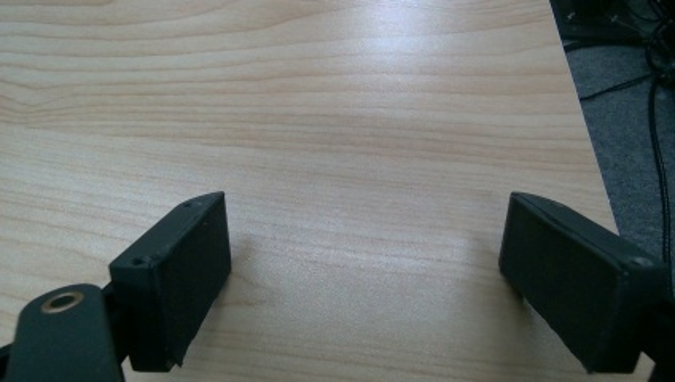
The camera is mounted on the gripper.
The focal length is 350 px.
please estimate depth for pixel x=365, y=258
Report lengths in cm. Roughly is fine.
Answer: 10 cm
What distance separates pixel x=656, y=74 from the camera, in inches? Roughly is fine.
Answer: 45 in
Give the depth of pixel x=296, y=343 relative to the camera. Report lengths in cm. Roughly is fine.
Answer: 9 cm
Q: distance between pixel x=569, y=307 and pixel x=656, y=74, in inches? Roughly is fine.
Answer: 61 in
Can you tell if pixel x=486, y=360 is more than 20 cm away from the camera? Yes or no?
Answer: no
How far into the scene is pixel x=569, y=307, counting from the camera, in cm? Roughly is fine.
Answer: 7 cm
